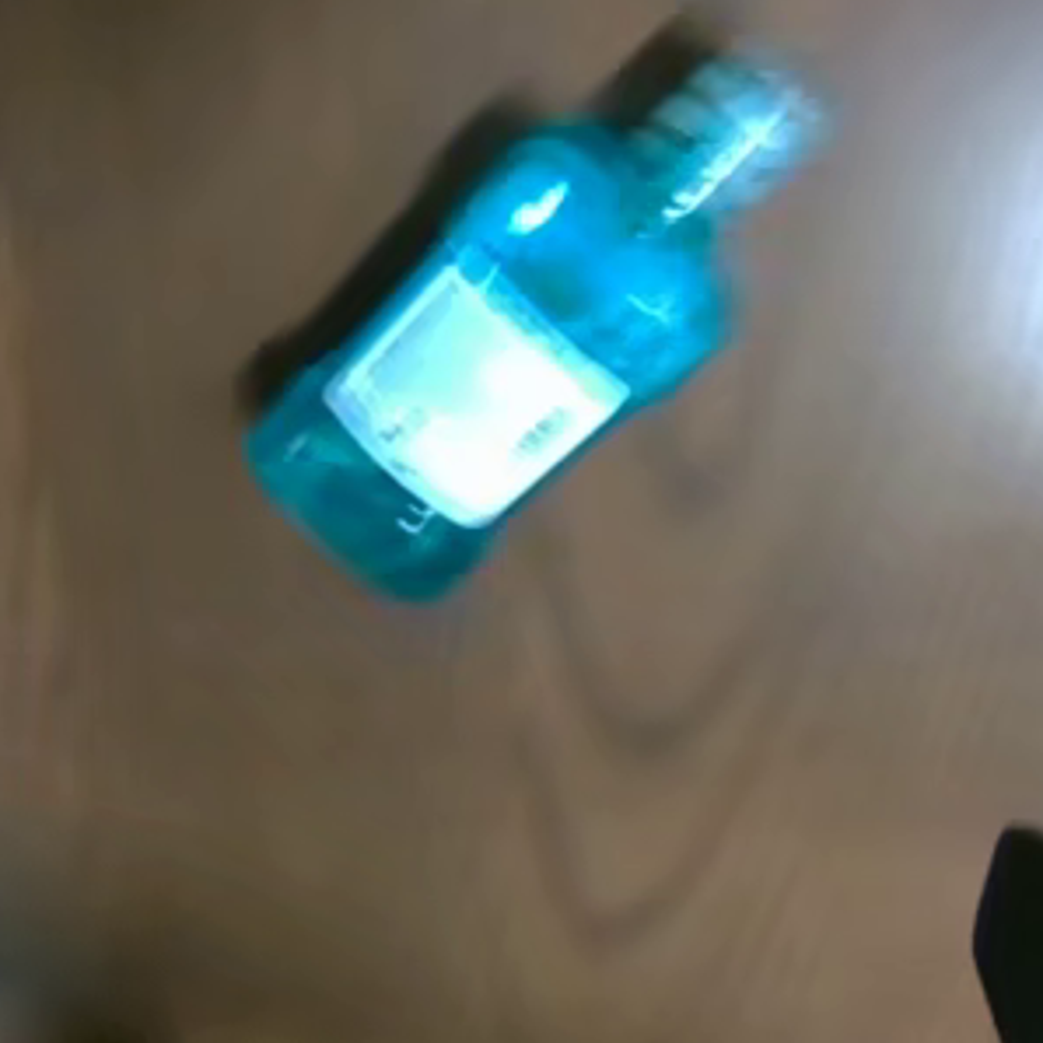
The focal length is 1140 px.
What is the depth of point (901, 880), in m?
0.383
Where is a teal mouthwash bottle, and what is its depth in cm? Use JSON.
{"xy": [554, 320], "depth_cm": 29.5}
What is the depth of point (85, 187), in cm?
35.4
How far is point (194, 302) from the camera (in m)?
0.361
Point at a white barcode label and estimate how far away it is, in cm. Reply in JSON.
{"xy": [470, 397], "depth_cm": 30.8}
